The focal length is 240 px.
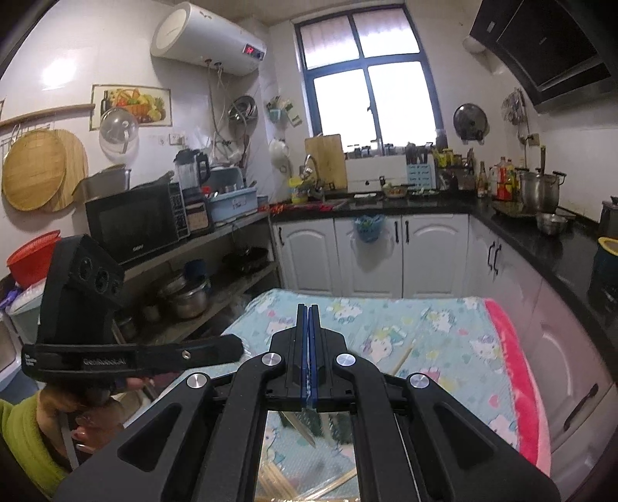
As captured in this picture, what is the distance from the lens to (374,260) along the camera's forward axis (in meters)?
1.390

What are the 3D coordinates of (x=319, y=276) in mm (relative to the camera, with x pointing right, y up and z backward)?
(84, -154, -1578)

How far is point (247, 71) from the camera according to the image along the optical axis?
1.434 metres

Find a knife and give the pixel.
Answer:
(303, 431)

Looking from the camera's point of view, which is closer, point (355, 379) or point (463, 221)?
point (355, 379)

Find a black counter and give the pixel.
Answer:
(522, 228)

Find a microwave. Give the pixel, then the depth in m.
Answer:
(135,220), 0.710 m

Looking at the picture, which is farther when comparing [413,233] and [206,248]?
[206,248]

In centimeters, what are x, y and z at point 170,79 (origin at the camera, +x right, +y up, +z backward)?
(-89.8, 114.4, -104.1)

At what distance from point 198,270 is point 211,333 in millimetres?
350

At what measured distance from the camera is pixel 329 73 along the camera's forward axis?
5.434 feet

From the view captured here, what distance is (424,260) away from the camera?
1.266 meters

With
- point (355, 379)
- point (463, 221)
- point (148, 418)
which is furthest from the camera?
point (463, 221)

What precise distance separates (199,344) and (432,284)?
4.722ft

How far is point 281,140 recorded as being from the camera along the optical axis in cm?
182.7

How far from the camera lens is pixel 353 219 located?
1.357 m

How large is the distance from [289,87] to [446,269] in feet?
6.214

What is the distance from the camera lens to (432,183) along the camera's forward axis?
1.535 metres

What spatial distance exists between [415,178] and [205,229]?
4.800ft

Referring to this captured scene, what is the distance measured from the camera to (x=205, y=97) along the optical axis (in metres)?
1.336
